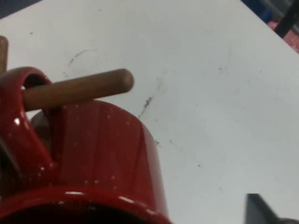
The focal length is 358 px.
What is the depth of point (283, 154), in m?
0.508
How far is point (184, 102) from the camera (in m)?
0.510
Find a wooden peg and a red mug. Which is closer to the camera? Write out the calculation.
Wooden peg: at (78, 88), depth ≈ 13.8 cm
Red mug: at (98, 160), depth ≈ 15.8 cm
Depths: 13.8 < 15.8
Closer to the camera: wooden peg
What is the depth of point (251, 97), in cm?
54.0
